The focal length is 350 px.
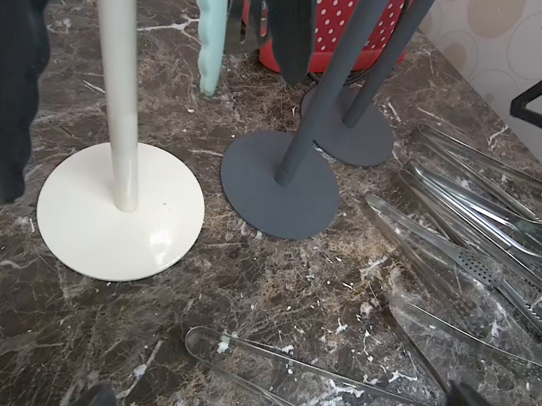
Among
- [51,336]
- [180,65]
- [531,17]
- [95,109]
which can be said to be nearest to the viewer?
[51,336]

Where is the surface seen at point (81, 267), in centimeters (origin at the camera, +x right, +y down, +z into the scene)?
(-15.2, 4.9, 28.2)

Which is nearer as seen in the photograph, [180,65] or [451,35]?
[180,65]

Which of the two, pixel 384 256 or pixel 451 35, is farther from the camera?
pixel 451 35

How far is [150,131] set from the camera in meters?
0.377

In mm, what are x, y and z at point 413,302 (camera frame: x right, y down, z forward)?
(150, 99, 359)

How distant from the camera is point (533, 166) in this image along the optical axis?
0.565 metres

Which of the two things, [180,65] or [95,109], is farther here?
[180,65]

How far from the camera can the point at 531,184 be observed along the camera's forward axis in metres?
0.536

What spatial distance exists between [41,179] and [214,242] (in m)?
0.162

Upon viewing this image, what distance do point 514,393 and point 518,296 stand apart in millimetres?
113

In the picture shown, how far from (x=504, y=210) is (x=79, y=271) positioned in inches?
19.58

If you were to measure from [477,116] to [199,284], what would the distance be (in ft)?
1.813

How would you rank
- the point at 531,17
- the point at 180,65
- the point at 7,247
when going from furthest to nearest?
the point at 531,17
the point at 180,65
the point at 7,247

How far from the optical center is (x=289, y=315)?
313 mm

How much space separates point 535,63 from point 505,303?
452 mm

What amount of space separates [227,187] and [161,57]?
0.199 m

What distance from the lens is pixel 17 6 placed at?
9.0cm

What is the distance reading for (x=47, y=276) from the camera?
10.83 inches

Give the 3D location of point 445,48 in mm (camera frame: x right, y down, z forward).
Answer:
(377, -312, 743)

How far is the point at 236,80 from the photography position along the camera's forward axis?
46.1 cm

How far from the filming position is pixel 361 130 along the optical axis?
1.567ft

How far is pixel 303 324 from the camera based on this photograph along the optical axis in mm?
313
